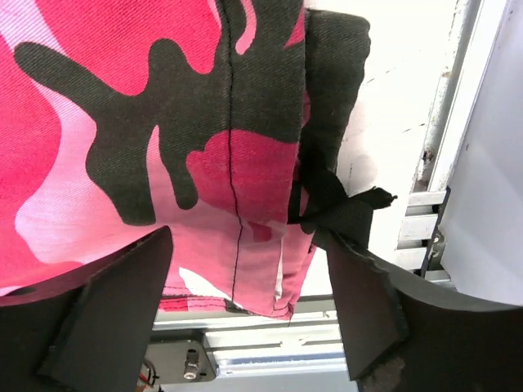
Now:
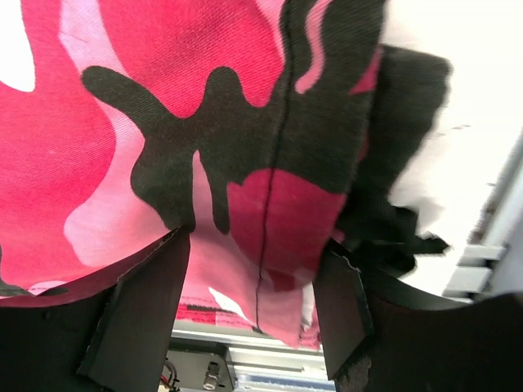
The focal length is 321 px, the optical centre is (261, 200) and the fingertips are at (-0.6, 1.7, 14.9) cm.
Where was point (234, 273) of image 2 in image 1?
[205, 244]
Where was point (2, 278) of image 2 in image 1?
out of view
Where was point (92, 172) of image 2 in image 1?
[38, 162]
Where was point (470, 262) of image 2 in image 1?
[419, 211]
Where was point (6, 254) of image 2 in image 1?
out of view
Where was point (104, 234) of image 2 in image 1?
[59, 226]
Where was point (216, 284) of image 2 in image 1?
[186, 262]
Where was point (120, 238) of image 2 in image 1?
[78, 228]
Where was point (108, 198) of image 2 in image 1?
[60, 185]
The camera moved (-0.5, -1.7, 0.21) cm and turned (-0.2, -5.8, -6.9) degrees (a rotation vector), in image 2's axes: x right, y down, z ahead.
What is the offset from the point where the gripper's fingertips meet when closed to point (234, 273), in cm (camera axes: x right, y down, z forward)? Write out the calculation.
Match in image 1: (205, 244)
Lens distortion: small
Corrected for the turn = (205, 244) rotated by (0.2, 5.8, 6.9) degrees = (233, 237)
Shift in y = 237 − 273 = -36 px
Pixels from centre = 237 − 200 = 37 px
Depth = (focal length × move down − pixels from centre × move ahead) ÷ shift = (321 × (-1.7) − 37 × 0.21) ÷ (-36) = (-545.7 − 7.77) ÷ (-36) = -553.47 ÷ (-36) = 15.4 cm
Right of the camera = (x − centre x) × depth ÷ focal length = (234 − 261) × 15.4 ÷ 321 = -1.3 cm
Down from the camera = (y − centre y) × depth ÷ focal length = (273 − 200) × 15.4 ÷ 321 = 3.5 cm
From the fingertips = (right, down, depth) − fingertips = (-1.3, 3.5, 15.4) − (-0.6, 1.7, 14.9) = (-0.7, 1.8, 0.5) cm
Would the fingertips close on that exact spot? maybe
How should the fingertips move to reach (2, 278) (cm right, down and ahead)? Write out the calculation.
Match in image 1: out of view, so can't triangulate
Depth ≈ 18.2 cm
Right of the camera ≈ -14.9 cm
Down from the camera ≈ 4.4 cm
From the fingertips = (right, down, depth) − fingertips = (-14.9, 4.4, 18.2) − (-0.6, 1.7, 14.9) = (-14.3, 2.7, 3.3) cm
Would the fingertips close on that exact spot? no
